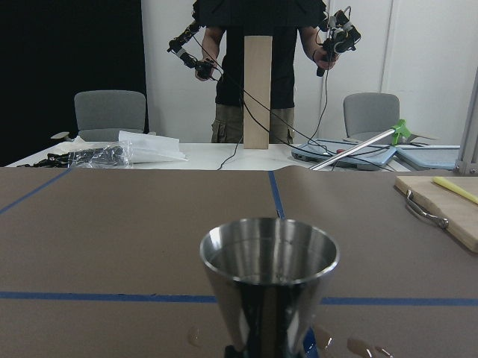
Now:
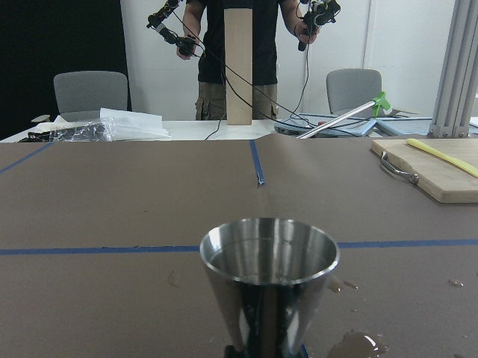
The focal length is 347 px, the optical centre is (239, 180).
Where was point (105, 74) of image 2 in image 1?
[125, 93]
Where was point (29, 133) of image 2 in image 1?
[48, 155]
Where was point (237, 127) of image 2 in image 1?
[253, 152]
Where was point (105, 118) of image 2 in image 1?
[124, 142]
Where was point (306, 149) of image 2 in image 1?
[327, 184]
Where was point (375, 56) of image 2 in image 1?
[393, 80]
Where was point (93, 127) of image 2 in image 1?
[112, 150]
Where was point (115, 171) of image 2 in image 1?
[133, 203]
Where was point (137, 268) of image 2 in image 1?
[154, 320]
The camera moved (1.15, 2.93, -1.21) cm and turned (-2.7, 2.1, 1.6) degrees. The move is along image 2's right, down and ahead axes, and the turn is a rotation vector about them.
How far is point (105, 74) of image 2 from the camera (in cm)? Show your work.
Same point in image 1: (125, 93)
Lens distortion: small
Corrected for the turn = (125, 93) rotated by (2.7, -2.1, -1.6) degrees = (106, 78)
Parallax in y = 78 - 74 = 4 px, too small to triangulate
Estimated depth: about 219.7 cm
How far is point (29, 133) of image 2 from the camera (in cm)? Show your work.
Same point in image 1: (48, 155)
Lens distortion: small
Corrected for the turn = (48, 155) rotated by (2.7, -2.1, -1.6) degrees = (29, 143)
Parallax in y = 143 - 133 = 10 px
Pixels from centre = 143 - 180 = -37 px
Depth = (focal length * move down - pixels from centre * move ahead) / parallax = (347 * 2.93 - (-37) * (-1.21)) / 10 = (1016.71 - 44.77) / 10 = 971.94 / 10 = 97.2 cm
